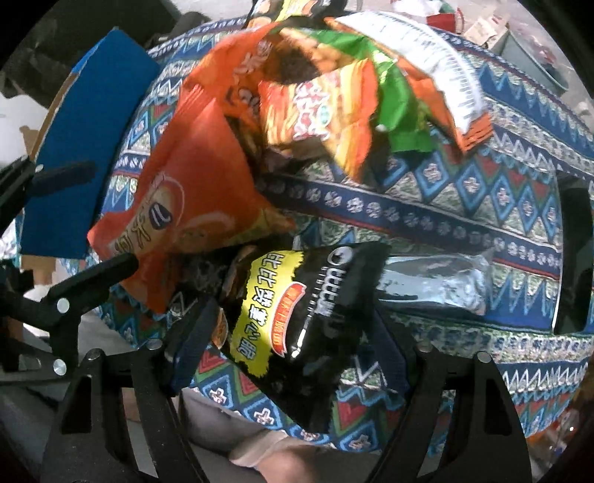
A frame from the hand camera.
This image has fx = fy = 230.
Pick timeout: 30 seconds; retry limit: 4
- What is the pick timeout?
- The pick timeout is 30 seconds.
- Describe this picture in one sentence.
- A black gripper reaches over a table with a patterned cloth, where several colourful snack packets are piled near a black packet and a silver one.
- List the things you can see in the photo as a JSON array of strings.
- ["black packet with a yellow panel", "orange snack packets", "green packet", "silver packet", "patterned tablecloth", "blue panel", "black gripper"]
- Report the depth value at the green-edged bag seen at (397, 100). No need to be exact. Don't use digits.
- Ten centimetres.
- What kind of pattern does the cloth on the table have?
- The cloth has bands of geometric shapes such as diamonds and zigzags.
